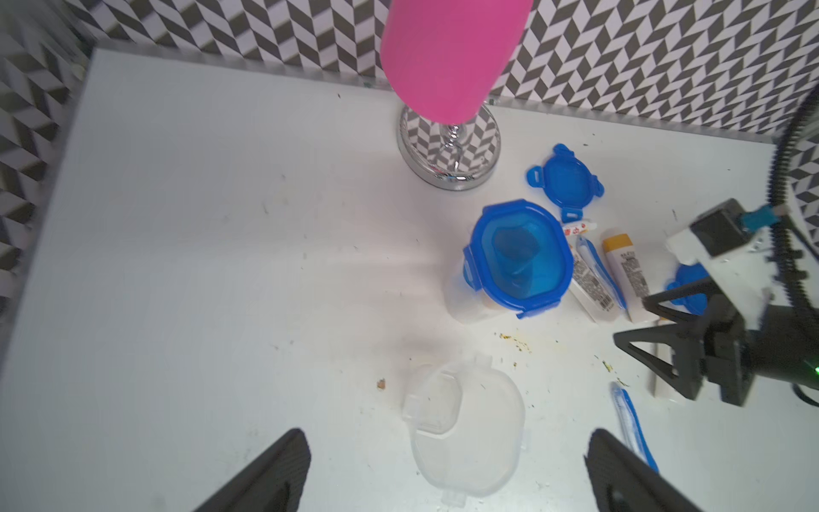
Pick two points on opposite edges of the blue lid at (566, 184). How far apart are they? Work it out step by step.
True span ~ 8.4 cm
Edge pixels: (546, 162), (585, 205)
Span in pixels = sqrt((585 - 546)**2 + (205 - 162)**2) = 58 px
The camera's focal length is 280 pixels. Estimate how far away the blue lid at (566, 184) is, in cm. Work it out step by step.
Depth = focal length * true span / span in pixels = 280 * 8.4 / 58 = 40.6 cm
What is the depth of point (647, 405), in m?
0.38
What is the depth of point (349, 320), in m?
0.33
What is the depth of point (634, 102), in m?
0.48
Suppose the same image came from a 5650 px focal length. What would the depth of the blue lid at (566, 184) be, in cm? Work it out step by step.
Depth = focal length * true span / span in pixels = 5650 * 8.4 / 58 = 818.3 cm
